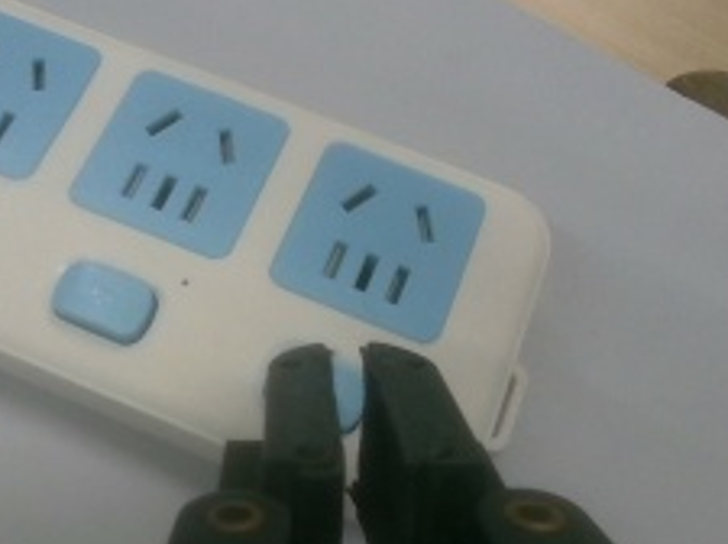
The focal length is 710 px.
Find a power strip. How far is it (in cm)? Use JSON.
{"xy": [105, 218], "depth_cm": 13.6}
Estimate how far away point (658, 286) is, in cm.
17.1
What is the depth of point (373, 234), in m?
0.138
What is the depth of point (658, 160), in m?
0.182
